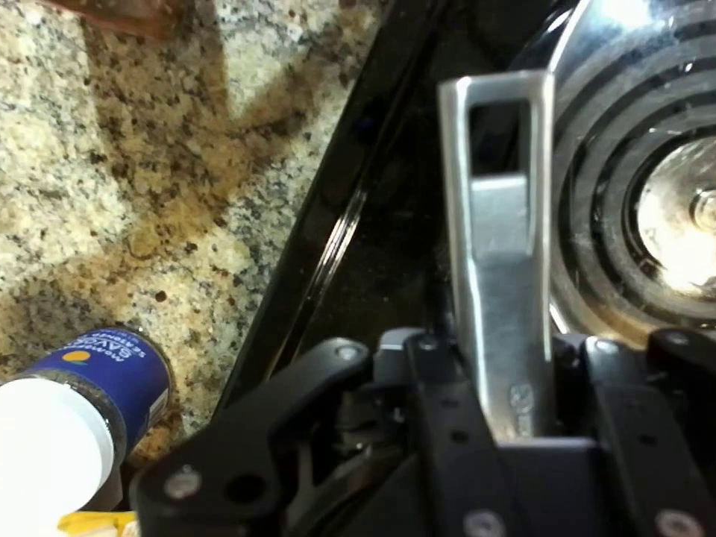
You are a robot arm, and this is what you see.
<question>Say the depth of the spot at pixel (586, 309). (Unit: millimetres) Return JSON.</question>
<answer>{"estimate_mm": 223}</answer>
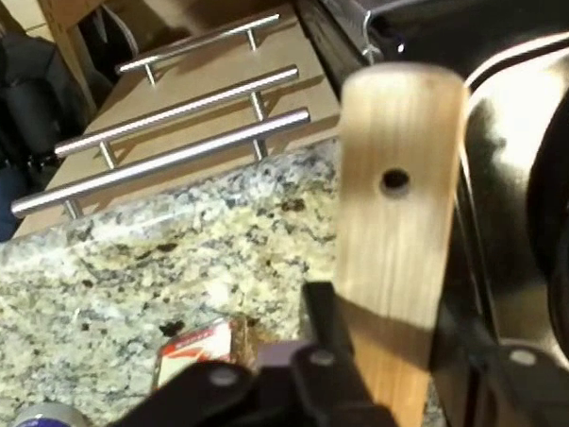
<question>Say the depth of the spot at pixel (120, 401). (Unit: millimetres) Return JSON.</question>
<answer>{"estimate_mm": 407}</answer>
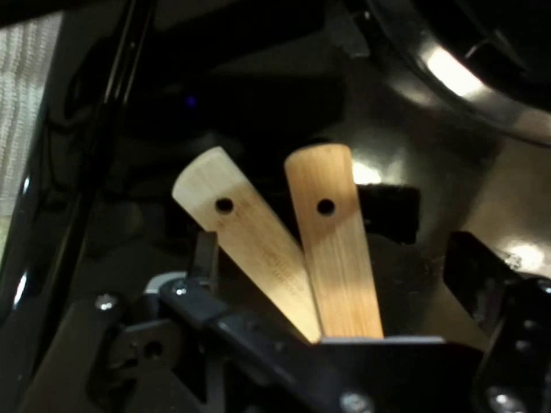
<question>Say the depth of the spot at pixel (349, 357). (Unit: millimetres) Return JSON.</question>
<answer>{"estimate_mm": 90}</answer>
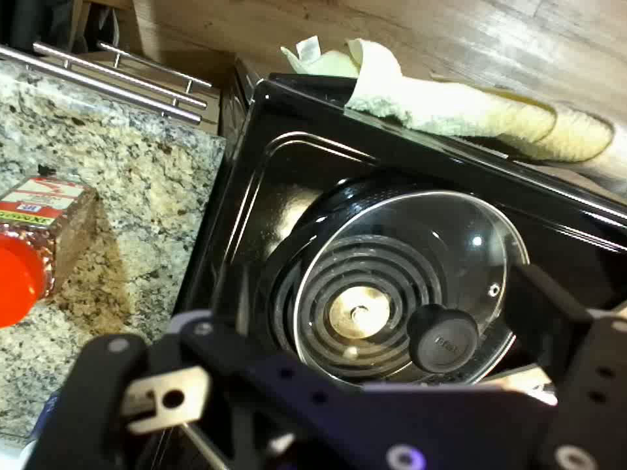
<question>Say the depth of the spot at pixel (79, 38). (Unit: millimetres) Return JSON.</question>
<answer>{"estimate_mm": 784}</answer>
